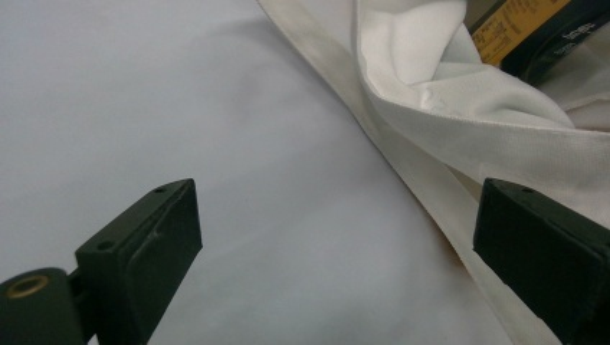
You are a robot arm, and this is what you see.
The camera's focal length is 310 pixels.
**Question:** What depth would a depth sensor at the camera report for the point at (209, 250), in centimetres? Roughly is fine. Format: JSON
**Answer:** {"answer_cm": 15}

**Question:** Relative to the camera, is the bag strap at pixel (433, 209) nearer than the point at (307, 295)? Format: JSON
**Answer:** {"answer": false}

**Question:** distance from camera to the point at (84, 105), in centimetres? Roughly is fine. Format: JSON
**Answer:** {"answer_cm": 16}

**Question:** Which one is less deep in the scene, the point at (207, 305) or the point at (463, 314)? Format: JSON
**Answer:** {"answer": "point at (207, 305)"}

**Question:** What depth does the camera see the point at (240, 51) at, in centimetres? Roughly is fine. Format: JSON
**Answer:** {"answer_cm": 20}

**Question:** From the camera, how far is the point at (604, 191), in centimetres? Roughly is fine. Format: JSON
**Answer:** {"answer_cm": 10}

